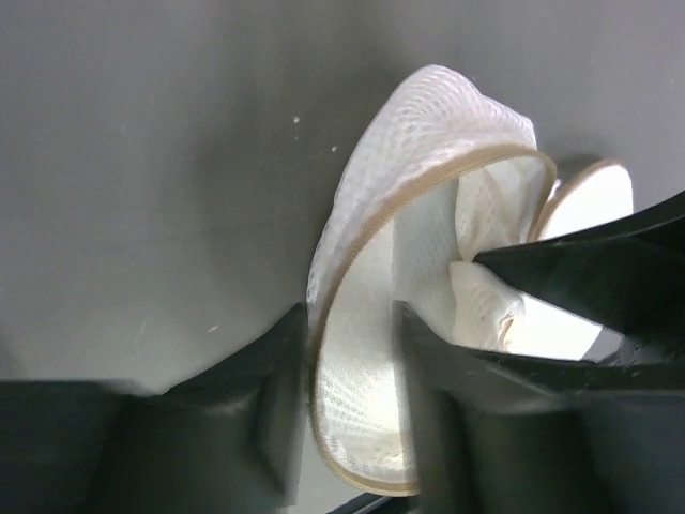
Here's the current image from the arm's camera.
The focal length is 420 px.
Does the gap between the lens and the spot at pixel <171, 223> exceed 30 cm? No
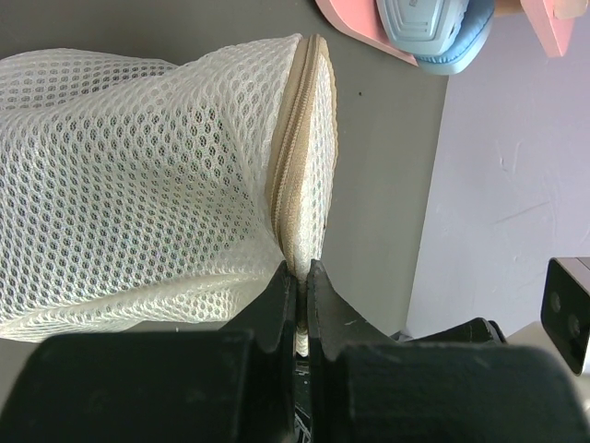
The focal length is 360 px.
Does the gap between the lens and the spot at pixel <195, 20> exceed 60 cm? No
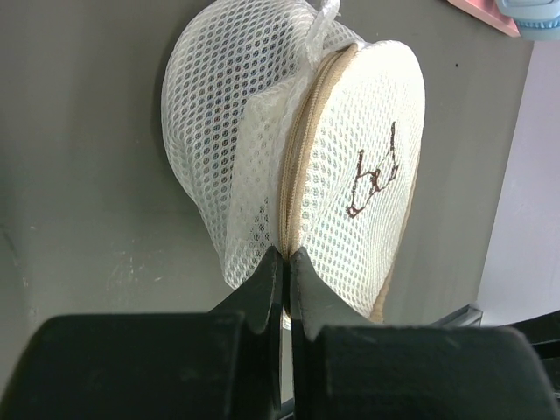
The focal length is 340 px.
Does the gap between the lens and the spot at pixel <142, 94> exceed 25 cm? No
